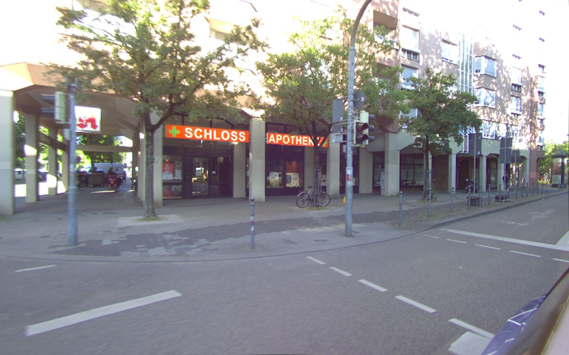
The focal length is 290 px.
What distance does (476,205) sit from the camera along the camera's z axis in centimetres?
1380

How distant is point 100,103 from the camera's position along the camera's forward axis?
14694 mm

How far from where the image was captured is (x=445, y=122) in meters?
15.5

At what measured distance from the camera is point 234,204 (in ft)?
43.2

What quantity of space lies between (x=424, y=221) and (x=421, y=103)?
8964 mm

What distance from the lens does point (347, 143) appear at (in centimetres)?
769

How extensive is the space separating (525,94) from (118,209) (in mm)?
35992

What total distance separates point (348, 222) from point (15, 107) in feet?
40.4

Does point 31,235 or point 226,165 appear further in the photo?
point 226,165

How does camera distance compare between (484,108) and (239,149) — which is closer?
(239,149)

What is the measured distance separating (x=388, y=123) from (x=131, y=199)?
52.3 ft

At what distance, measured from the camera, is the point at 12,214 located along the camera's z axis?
10082 mm

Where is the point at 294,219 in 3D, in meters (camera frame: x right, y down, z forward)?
(0.45, 1.45, 9.86)

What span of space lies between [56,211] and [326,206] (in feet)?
33.9

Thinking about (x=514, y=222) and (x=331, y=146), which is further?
(x=331, y=146)

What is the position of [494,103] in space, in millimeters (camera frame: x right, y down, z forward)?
(19103, -6052, 26338)

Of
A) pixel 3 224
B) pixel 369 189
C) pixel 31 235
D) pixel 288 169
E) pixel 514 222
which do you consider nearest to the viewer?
pixel 31 235

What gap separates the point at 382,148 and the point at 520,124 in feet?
59.0

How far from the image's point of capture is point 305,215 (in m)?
10.6

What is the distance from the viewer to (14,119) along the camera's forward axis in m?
10.6

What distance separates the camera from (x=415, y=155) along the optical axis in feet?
81.1

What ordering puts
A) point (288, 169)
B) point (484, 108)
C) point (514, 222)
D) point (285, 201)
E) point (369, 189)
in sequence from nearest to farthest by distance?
point (514, 222) < point (285, 201) < point (288, 169) < point (369, 189) < point (484, 108)

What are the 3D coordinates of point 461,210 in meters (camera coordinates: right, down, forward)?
(7.35, 1.44, 11.97)
